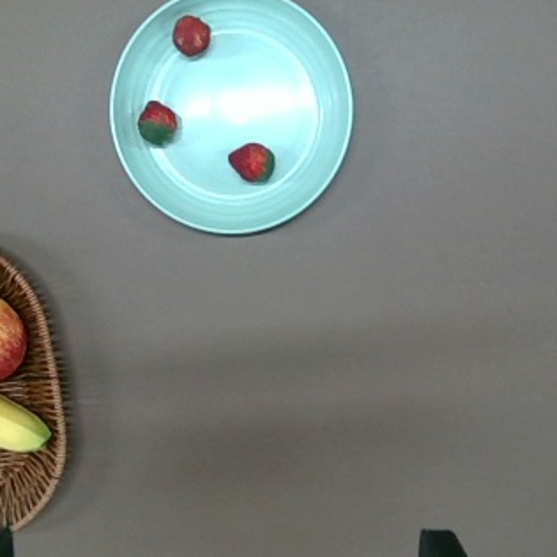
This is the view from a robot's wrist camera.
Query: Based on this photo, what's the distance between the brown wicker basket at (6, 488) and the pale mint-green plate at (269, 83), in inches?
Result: Approximately 16.7 in
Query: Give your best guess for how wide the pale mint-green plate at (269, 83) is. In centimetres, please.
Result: Approximately 19.7 cm
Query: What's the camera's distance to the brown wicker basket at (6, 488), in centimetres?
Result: Approximately 61.4 cm
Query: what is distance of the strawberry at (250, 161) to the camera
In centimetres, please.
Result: Approximately 55.5 cm
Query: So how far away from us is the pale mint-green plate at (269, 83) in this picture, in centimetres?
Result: Approximately 56.7 cm
